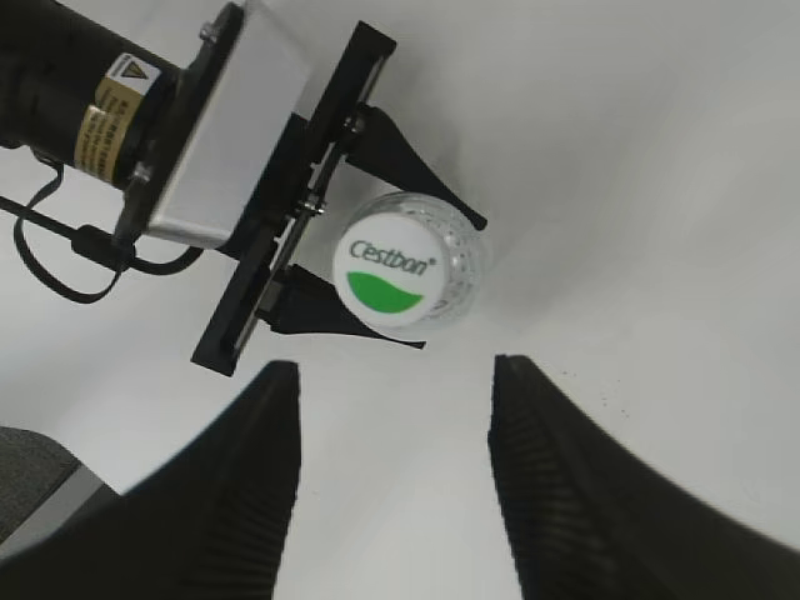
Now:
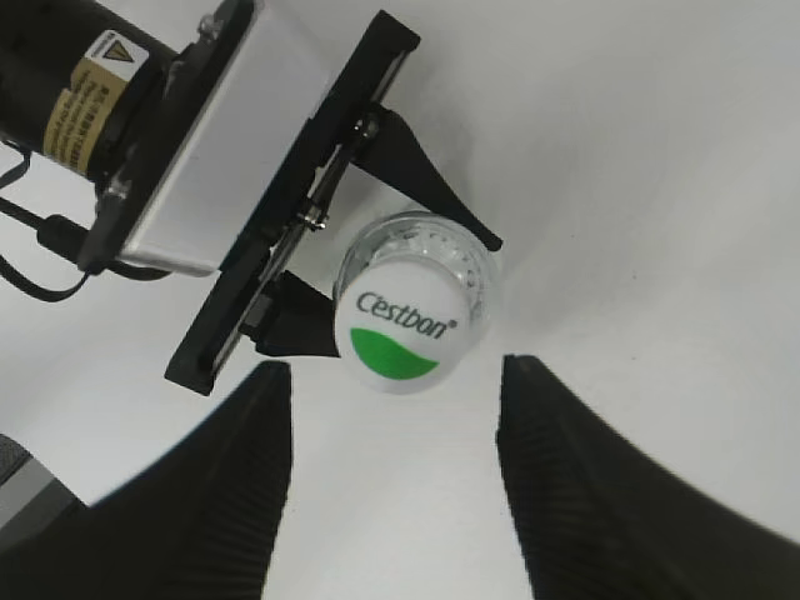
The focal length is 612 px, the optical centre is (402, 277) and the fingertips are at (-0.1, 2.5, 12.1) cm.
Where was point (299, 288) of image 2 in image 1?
[307, 277]
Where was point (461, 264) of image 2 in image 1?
[455, 248]
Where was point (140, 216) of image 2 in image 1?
[162, 192]
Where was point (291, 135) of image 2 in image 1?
[281, 125]
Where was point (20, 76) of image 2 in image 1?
[51, 98]
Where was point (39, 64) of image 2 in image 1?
[67, 86]
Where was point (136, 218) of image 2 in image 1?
[159, 194]
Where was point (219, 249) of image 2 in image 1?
[230, 220]
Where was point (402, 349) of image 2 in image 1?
[392, 287]
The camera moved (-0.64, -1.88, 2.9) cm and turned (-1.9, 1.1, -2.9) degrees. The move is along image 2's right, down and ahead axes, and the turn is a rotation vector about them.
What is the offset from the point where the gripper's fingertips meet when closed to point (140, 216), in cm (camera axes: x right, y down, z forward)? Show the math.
In image 1: (162, 192)
Lens distortion: small
With the camera's turn undone = (162, 192) rotated by (1.9, -1.1, 2.9) degrees = (152, 158)
Parallax in y = 158 - 216 = -58 px
Pixels from centre = 158 - 277 = -119 px
Depth = (focal length × move down - pixels from centre × move ahead) / parallax = (612 × (-1.88) - (-119) × 2.9) / (-58) = (-1150.56 - (-345.1)) / (-58) = -805.46 / (-58) = 13.9 cm
Right of the camera = (x - centre x) × depth / focal length = (140 - 402) × 13.9 / 612 = -6.0 cm
Down from the camera = (y - centre y) × depth / focal length = (216 - 277) × 13.9 / 612 = -1.4 cm
From the fingertips = (right, down, depth) - fingertips = (-6.0, -1.4, 13.9) - (-0.1, 2.5, 12.1) = (-5.9, -3.9, 1.8) cm
If I closed now, would that point be between the fingertips? no
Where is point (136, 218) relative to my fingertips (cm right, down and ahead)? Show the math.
In image 1: (159, 194)
Lens distortion: small
With the camera's turn undone = (159, 194) rotated by (1.9, -1.1, 2.9) degrees = (149, 160)
Parallax in y = 160 - 218 = -58 px
Pixels from centre = 160 - 277 = -117 px
Depth = (focal length × move down - pixels from centre × move ahead) / parallax = (612 × (-1.88) - (-117) × 2.9) / (-58) = (-1150.56 - (-339.3)) / (-58) = -811.26 / (-58) = 14.0 cm
Right of the camera = (x - centre x) × depth / focal length = (136 - 402) × 14.0 / 612 = -6.1 cm
Down from the camera = (y - centre y) × depth / focal length = (218 - 277) × 14.0 / 612 = -1.3 cm
From the fingertips = (right, down, depth) - fingertips = (-6.1, -1.3, 14.0) - (-0.1, 2.5, 12.1) = (-6.0, -3.8, 1.9) cm
If I closed now, would that point be between the fingertips? no
